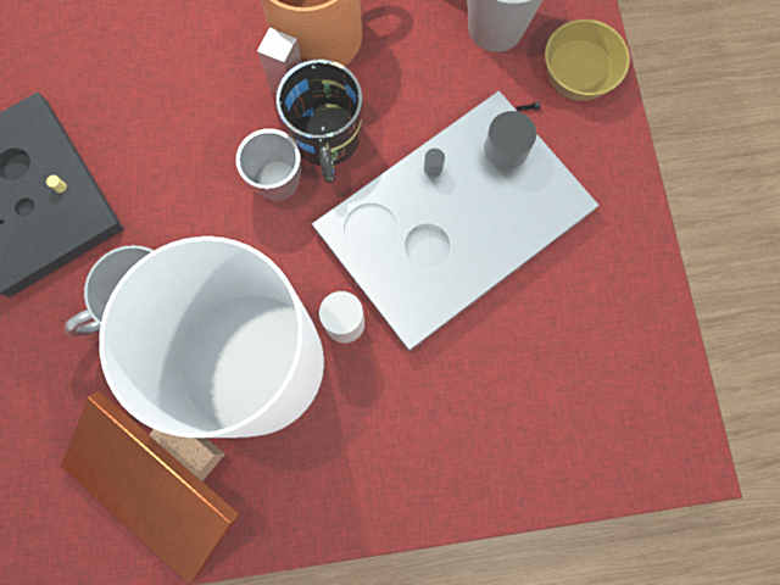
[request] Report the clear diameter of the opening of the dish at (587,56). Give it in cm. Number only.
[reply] 7.5
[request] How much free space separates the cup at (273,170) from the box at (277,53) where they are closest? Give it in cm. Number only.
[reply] 5.7
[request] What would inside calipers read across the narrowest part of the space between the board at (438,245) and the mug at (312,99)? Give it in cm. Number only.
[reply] 2.0
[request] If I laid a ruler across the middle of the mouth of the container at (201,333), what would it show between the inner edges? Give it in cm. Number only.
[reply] 12.6
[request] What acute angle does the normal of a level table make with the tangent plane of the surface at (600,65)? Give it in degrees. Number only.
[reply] 90
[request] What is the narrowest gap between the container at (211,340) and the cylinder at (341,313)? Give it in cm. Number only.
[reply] 0.7
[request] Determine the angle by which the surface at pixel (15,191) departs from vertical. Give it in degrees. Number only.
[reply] 90
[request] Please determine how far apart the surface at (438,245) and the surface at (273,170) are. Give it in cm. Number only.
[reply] 17.2
